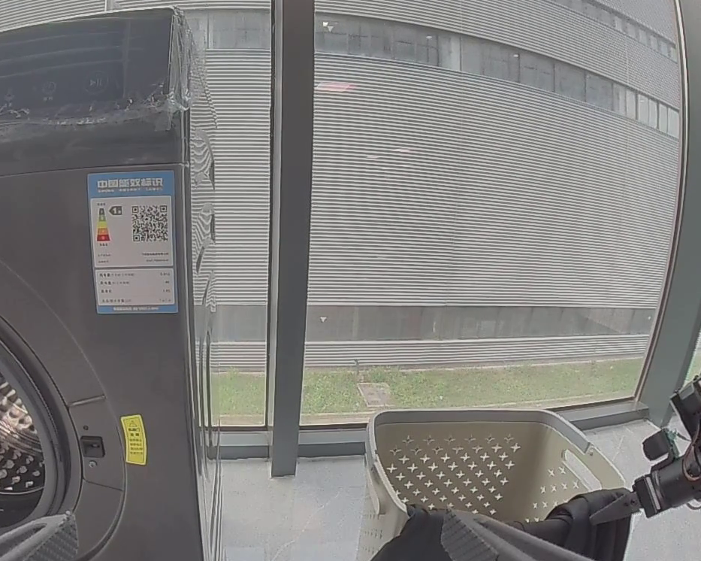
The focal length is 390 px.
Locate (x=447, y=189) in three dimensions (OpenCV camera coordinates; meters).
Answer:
(0.259, -0.238, 1.048)

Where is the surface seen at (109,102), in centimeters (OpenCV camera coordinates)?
(-16.2, -13.2, 23.1)

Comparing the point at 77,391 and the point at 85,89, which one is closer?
the point at 85,89

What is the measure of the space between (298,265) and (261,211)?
182 millimetres

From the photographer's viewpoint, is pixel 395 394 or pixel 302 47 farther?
pixel 395 394

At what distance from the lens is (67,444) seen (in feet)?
0.937

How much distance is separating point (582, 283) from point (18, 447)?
5.082 ft

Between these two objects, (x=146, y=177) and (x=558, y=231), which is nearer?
(x=146, y=177)

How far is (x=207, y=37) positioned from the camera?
79.6 cm

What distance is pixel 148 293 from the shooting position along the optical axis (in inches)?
10.80

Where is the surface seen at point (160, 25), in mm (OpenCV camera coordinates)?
(-129, -194, 241)

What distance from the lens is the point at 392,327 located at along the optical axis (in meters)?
1.092

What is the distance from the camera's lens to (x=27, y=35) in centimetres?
20.9

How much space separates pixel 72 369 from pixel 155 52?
0.876 feet

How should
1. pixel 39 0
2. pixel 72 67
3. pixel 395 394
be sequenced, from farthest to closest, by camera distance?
pixel 395 394 → pixel 39 0 → pixel 72 67

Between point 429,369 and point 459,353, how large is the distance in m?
0.104

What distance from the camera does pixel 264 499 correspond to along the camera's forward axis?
0.846 m

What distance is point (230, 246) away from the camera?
909mm

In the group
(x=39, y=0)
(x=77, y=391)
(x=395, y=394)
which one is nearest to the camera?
(x=77, y=391)

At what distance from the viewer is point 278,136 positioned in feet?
2.586

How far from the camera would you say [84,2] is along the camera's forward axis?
0.684 meters

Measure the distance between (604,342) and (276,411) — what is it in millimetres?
1204

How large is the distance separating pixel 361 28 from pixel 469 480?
1.026 metres
